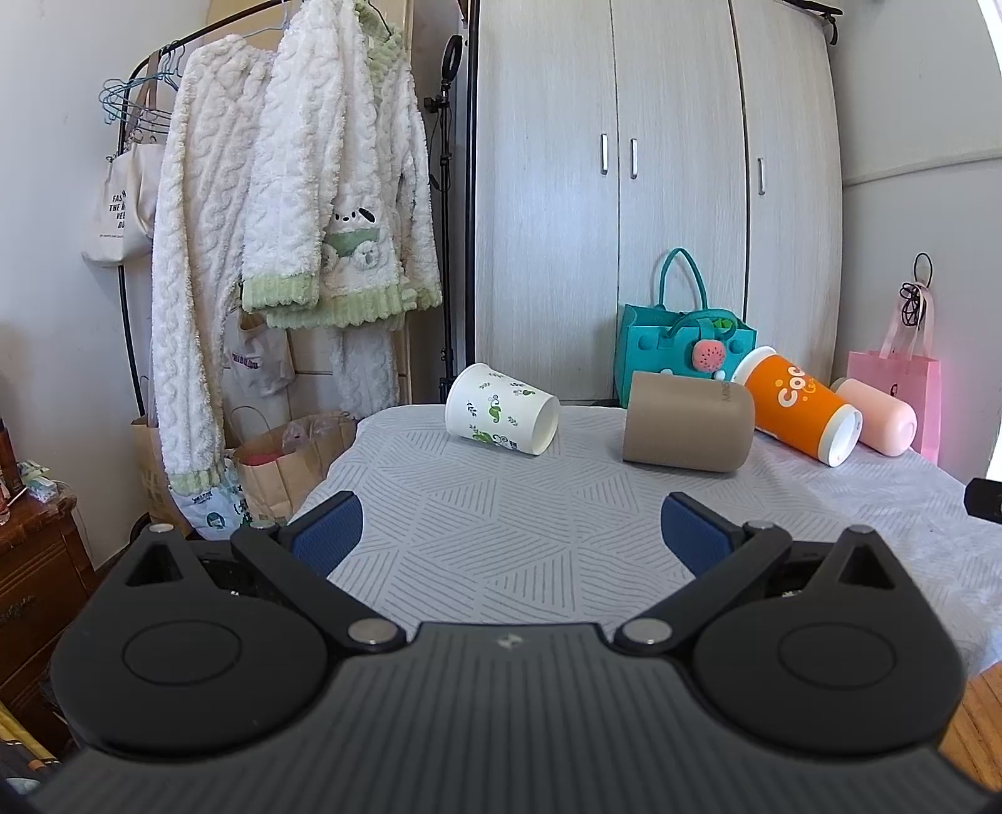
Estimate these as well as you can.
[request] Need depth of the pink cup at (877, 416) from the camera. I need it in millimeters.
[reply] 371 mm.
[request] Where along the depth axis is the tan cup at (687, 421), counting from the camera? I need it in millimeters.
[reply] 339 mm.
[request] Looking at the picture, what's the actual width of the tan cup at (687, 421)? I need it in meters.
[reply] 0.073 m.
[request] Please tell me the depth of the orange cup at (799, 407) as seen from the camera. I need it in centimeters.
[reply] 37.5 cm.
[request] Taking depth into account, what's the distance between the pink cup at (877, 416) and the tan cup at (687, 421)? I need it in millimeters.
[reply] 248 mm.
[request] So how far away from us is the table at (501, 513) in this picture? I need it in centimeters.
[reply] 30.3 cm.
